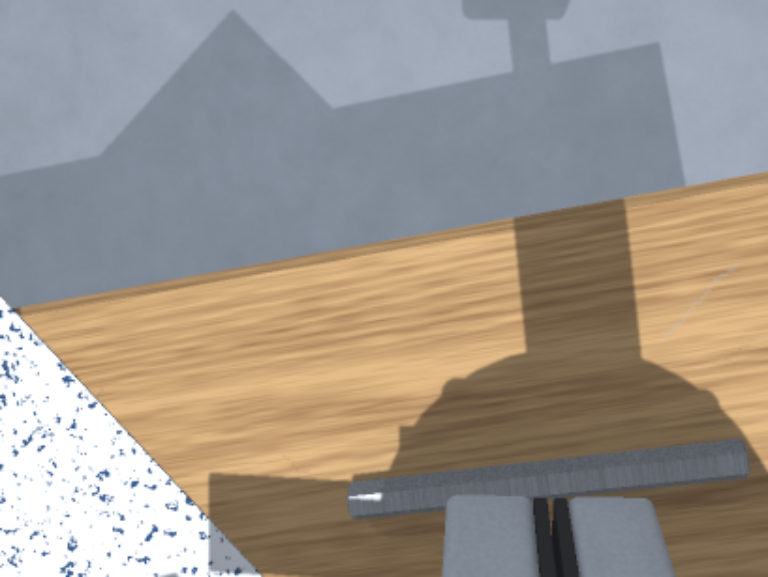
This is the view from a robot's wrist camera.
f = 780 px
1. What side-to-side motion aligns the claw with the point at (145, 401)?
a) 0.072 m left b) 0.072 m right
a
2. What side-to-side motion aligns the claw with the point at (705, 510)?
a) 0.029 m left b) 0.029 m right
b
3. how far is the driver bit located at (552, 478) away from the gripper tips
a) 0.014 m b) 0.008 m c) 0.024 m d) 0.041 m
c
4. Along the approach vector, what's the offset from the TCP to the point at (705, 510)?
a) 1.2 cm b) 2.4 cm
b
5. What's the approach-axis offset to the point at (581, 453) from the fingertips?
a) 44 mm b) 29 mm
b
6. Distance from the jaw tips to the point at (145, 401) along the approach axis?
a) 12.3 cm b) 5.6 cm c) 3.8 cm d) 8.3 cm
c
